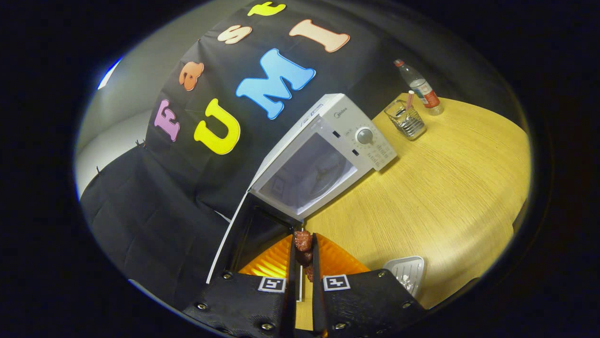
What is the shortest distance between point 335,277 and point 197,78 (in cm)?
110.3

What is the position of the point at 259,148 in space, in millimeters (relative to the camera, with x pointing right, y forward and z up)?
(-212, 793, 125)

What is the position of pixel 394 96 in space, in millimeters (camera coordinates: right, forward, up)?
(419, 530, 379)

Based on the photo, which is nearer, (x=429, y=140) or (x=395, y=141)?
(x=429, y=140)

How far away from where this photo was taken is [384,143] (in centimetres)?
32.5

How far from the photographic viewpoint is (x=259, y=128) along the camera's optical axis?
74.5cm

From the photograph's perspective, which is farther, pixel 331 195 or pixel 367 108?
pixel 367 108

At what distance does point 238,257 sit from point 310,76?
0.77 metres

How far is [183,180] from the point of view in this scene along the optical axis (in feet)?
2.90

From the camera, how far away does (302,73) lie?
57.6cm

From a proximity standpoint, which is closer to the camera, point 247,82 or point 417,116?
point 417,116

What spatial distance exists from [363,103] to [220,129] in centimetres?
73.6

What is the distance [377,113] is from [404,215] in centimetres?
54.6

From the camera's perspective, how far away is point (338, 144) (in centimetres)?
34.6

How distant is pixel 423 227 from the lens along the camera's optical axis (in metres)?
0.19

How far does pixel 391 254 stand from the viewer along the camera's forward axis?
0.671 ft

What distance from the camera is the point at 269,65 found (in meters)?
0.57

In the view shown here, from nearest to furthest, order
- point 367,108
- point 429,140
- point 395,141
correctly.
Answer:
1. point 429,140
2. point 395,141
3. point 367,108

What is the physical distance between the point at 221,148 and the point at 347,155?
724mm

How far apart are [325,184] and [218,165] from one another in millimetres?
695

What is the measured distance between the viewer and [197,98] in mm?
686

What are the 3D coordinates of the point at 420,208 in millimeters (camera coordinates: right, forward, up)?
(226, 221, -83)

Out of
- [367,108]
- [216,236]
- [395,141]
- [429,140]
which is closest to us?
[429,140]
